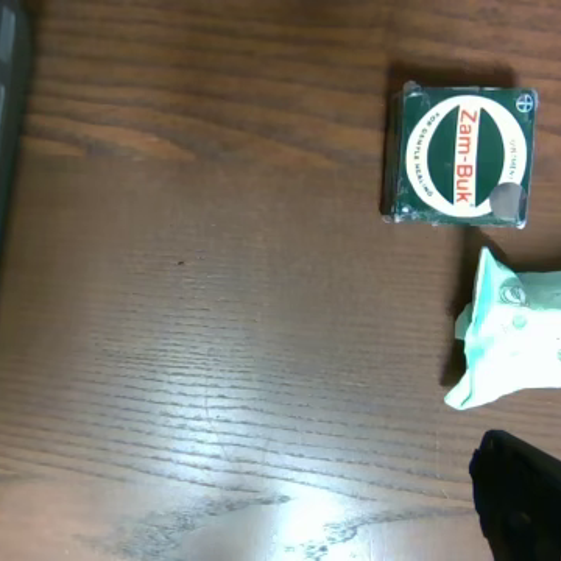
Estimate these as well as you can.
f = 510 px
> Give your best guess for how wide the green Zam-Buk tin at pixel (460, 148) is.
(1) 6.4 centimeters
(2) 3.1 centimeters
1
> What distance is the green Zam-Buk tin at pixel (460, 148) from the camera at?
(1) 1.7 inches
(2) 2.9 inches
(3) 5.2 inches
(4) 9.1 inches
4
